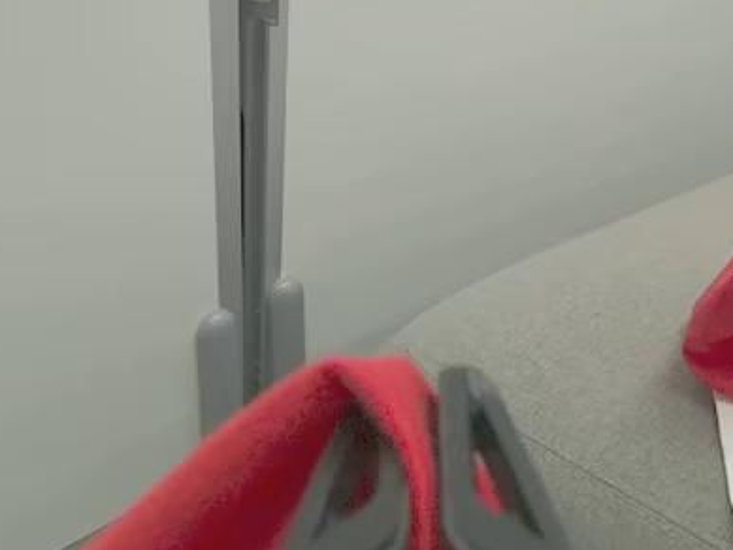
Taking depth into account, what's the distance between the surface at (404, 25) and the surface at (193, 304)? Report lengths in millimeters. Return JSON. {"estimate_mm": 303}
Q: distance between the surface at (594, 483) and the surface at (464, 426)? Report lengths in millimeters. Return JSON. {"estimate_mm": 397}
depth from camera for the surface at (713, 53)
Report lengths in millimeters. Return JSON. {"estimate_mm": 1253}
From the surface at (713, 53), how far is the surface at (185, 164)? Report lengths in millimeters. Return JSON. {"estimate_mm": 849}
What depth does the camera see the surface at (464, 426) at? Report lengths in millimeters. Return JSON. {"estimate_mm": 89}
